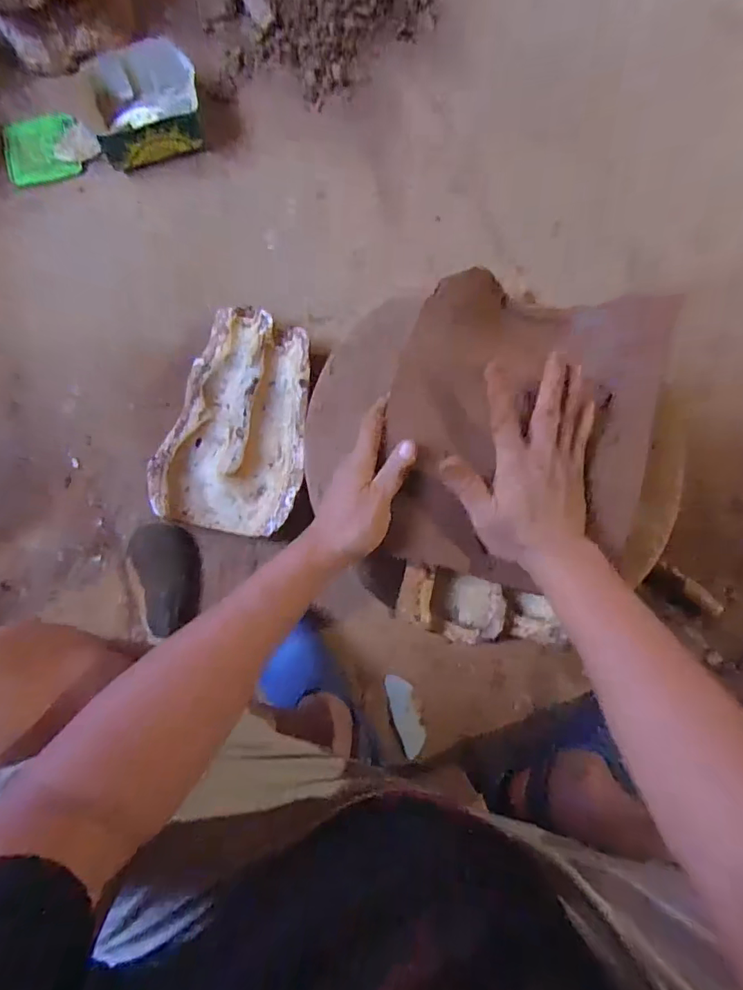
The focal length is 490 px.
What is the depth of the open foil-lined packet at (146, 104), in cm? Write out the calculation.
Edge pixels: (136, 42), (155, 164)
Physical size ≈ 22.8 cm
Size in the image = √((155 - 136)² + (164 - 42)²) = 123 px
Depth = focal length · physical size / size in the image = 490 · 22.8 / 123 = 90.8 cm
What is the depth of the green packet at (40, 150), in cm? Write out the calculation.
Edge pixels: (9, 180), (82, 164)
Physical size ≈ 14.4 cm
Size in the image = √((82 - 9)² + (180 - 164)²) = 75 px
Depth = focal length · physical size / size in the image = 490 · 14.4 / 75 = 94.1 cm
